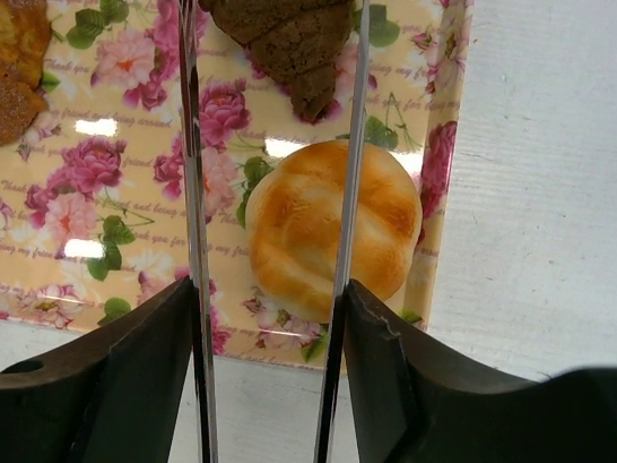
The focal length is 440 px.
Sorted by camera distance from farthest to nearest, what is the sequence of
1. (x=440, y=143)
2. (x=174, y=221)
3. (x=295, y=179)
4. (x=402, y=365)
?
(x=174, y=221) > (x=440, y=143) > (x=295, y=179) > (x=402, y=365)

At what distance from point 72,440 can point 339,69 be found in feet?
0.64

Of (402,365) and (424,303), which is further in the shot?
(424,303)

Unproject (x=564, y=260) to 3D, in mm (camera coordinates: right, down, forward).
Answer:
(123, 14, 216)

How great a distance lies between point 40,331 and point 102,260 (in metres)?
0.06

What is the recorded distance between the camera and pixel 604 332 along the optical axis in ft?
0.71

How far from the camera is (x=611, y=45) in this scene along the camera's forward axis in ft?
0.69

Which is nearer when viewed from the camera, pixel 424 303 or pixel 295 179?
pixel 295 179

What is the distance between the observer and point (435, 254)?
20.5 centimetres

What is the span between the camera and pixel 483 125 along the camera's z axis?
0.22 meters

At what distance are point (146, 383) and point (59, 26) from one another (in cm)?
21.5

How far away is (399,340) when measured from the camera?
93 millimetres

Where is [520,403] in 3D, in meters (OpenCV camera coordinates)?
(0.020, 0.016, 0.043)

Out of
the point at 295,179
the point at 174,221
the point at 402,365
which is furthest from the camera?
the point at 174,221

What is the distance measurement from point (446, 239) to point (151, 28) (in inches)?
7.17

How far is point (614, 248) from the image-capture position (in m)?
0.21

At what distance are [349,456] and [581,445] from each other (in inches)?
8.77

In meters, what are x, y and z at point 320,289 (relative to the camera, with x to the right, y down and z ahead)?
(0.005, 0.023, 0.178)

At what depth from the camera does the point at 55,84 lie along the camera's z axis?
0.748 feet

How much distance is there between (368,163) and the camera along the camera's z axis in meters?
0.18

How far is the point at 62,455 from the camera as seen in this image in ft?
0.20

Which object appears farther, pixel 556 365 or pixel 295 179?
pixel 556 365

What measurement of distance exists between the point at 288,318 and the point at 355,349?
0.11 m
